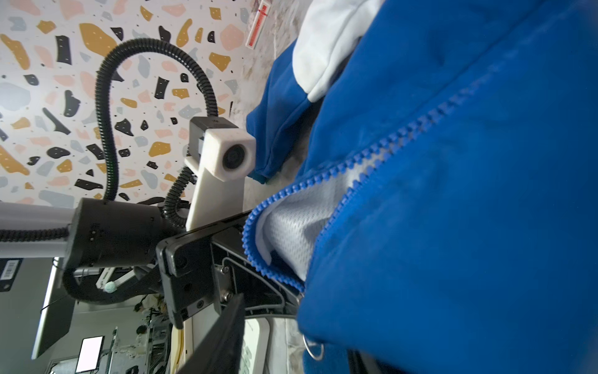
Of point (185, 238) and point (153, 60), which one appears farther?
point (153, 60)

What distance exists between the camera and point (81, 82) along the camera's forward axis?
1.594ft

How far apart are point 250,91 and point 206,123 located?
1.074ft

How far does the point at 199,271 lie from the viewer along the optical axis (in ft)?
0.51

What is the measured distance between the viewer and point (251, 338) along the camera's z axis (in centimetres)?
23.6

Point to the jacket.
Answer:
(453, 194)

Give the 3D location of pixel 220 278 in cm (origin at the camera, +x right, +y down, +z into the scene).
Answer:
(-5.5, 6.4, 15.5)

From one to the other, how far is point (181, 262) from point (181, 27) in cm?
58.1

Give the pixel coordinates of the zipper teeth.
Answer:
[278,194]

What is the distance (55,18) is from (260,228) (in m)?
0.67

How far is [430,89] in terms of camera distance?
0.198 feet

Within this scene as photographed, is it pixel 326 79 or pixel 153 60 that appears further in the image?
pixel 153 60

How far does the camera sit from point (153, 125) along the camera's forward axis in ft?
1.90

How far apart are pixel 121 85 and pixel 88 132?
0.472 ft

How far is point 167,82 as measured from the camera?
21.55 inches

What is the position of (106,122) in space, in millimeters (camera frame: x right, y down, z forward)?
(-160, -50, 179)

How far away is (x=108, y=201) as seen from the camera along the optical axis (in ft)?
0.62

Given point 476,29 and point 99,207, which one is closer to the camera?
point 476,29

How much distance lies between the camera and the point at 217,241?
5.86 inches
